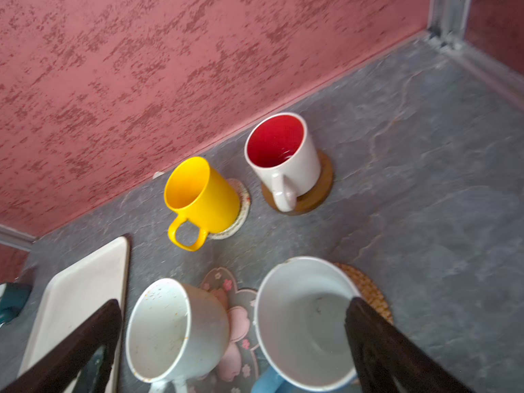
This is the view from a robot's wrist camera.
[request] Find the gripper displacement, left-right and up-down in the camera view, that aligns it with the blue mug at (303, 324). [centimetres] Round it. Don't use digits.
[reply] Eight centimetres right / fifteen centimetres down.
